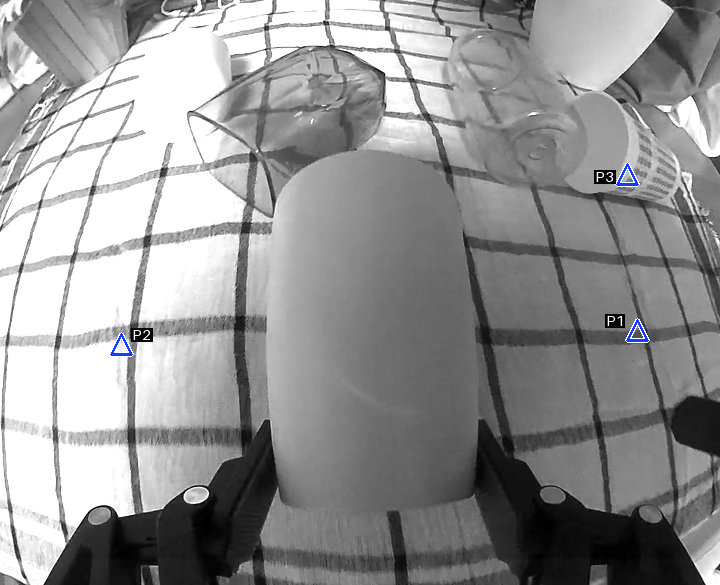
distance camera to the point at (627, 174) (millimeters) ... 165
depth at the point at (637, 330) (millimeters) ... 169
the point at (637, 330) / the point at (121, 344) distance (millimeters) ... 293
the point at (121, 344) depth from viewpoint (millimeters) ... 150
